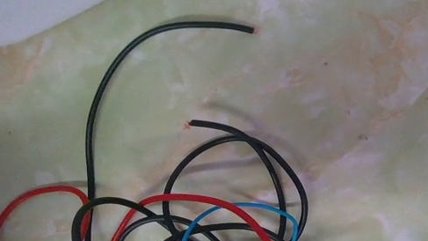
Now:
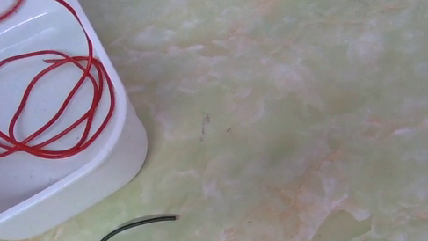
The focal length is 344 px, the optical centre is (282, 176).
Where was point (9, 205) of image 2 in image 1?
out of view
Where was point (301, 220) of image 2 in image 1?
[404, 72]
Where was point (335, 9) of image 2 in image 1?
out of view
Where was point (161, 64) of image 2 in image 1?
out of view
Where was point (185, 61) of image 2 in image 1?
out of view
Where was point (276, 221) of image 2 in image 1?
[366, 68]
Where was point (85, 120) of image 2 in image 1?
out of view
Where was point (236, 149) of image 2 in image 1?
out of view
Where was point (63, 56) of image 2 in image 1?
out of view
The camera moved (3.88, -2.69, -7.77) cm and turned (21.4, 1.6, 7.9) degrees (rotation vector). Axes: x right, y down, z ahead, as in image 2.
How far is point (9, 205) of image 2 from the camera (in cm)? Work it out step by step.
Match in image 1: out of view, so can't triangulate
Depth ≈ 27.9 cm
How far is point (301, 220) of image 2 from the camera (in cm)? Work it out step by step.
Match in image 1: (404, 72)
Lens distortion: small
Without the rotation = (404, 72) rotated by (-21.4, -1.6, -7.9) degrees = (382, 189)
Shift in x = 382 - 301 = 81 px
Pixels from centre = 382 - 282 = 100 px
Depth = (focal length * move right - pixels from centre * move ahead) / shift = (344 * 3.88 - 100 * (-7.77)) / 81 = (1334.72 - (-777)) / 81 = 2111.72 / 81 = 26.1 cm
